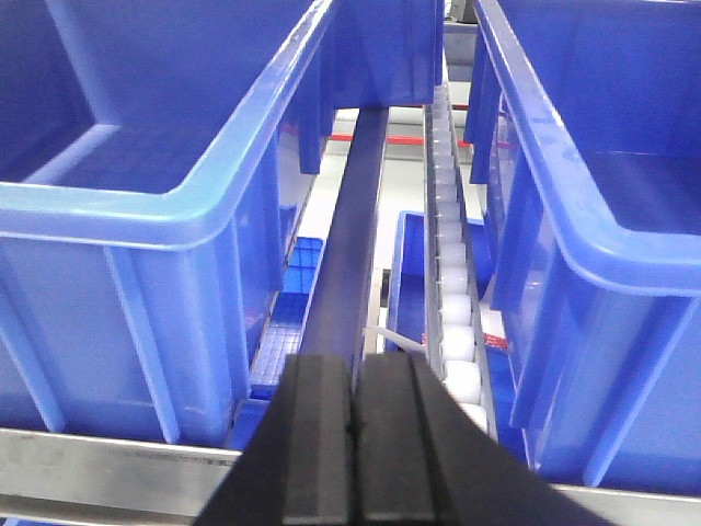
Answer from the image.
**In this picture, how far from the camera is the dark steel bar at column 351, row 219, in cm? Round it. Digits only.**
47

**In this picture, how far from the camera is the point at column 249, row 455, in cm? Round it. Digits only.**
8

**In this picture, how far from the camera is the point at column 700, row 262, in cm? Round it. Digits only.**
19

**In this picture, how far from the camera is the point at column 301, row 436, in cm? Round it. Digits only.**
8

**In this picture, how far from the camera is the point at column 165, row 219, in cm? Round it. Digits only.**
21

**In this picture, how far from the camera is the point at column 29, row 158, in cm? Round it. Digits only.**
59

